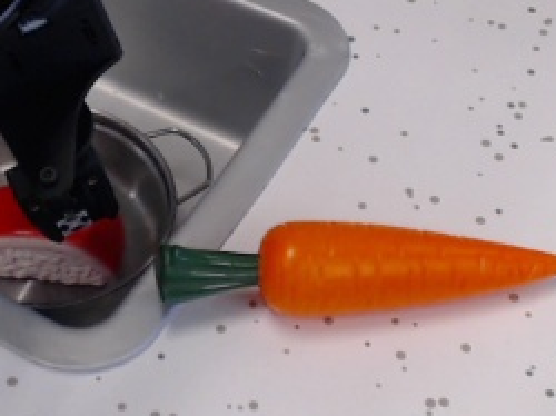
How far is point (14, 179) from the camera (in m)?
0.423
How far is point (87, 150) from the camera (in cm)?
42.3
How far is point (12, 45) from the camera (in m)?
0.399
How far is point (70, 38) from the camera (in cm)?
40.7
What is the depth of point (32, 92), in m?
0.420
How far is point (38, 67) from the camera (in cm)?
41.3
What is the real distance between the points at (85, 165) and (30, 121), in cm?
2.2
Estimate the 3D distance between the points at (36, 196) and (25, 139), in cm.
1.9
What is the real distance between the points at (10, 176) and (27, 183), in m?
0.009
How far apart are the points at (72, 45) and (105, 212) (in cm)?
7.5
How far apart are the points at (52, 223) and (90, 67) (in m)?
0.053
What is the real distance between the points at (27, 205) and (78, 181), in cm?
1.8
